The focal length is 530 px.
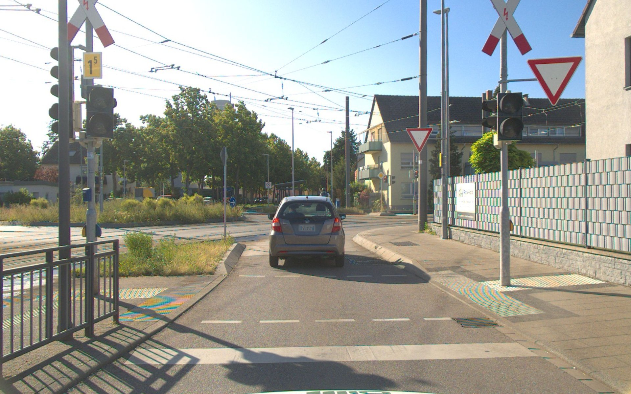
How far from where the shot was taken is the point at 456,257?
11.9 metres

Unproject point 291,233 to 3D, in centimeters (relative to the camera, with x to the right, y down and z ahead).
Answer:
(-60, 79, 1100)

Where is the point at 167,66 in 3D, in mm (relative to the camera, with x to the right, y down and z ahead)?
(-5042, -3974, 17418)

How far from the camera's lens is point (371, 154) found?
5937 cm

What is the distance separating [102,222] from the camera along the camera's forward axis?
971 inches

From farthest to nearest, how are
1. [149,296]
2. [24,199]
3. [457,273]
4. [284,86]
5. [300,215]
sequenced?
[24,199] → [284,86] → [300,215] → [457,273] → [149,296]

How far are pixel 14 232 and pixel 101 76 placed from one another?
16.2m

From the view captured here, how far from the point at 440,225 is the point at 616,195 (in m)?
8.98

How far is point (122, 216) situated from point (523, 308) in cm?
2202

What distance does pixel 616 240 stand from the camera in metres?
8.58

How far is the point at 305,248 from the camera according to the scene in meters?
11.0

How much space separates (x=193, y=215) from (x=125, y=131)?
3786cm

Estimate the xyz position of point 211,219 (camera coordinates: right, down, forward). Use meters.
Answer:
(-6.03, 1.34, 29.43)

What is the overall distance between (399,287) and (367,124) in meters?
52.0

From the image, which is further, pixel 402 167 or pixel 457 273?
pixel 402 167

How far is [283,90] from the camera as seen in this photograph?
78.0 feet

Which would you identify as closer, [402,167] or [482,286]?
[482,286]

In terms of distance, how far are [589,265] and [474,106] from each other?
167 ft

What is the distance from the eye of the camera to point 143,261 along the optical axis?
10.9 m

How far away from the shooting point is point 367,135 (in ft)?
201

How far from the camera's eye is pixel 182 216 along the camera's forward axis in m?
27.9

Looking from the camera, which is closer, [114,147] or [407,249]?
[407,249]

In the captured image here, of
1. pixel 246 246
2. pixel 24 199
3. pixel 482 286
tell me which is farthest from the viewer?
pixel 24 199
